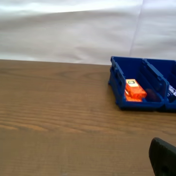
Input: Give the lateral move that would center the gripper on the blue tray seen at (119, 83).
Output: Looks like 106 millimetres right.
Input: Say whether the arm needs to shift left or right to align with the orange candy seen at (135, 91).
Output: Right, judging by the image.
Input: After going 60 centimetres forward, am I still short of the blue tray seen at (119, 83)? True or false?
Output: false
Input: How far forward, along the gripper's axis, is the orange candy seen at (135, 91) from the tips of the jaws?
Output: About 279 millimetres, forward only.
